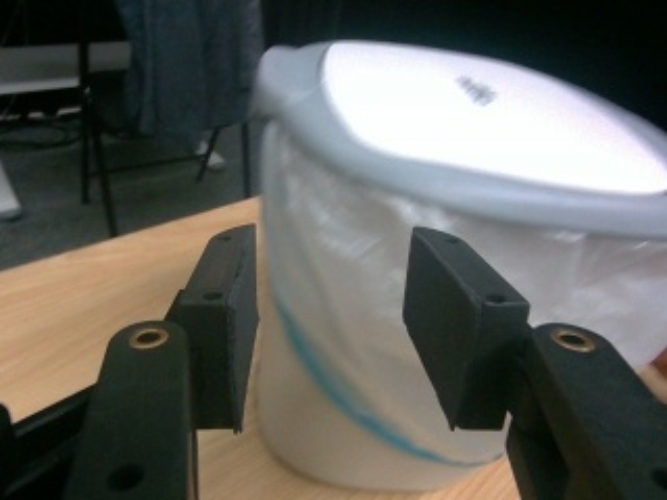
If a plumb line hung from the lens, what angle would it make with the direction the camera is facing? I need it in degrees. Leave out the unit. 53
